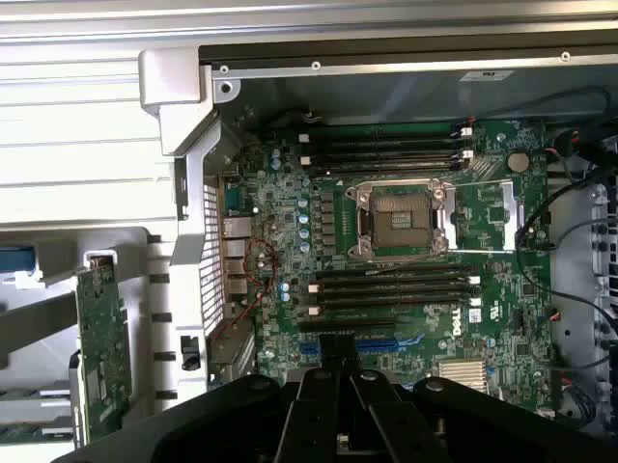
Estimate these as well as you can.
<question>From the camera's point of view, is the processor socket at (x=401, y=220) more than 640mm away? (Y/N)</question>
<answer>N</answer>
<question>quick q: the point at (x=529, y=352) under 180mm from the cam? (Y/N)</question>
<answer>N</answer>
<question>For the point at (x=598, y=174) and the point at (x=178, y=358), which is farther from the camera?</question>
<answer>the point at (x=598, y=174)</answer>
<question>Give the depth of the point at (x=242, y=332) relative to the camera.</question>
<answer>324mm</answer>
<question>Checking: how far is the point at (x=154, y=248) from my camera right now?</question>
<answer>378mm</answer>
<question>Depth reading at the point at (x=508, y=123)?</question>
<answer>356mm</answer>
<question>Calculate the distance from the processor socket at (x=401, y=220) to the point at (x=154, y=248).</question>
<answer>244mm</answer>
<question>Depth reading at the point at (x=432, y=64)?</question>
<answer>206mm</answer>
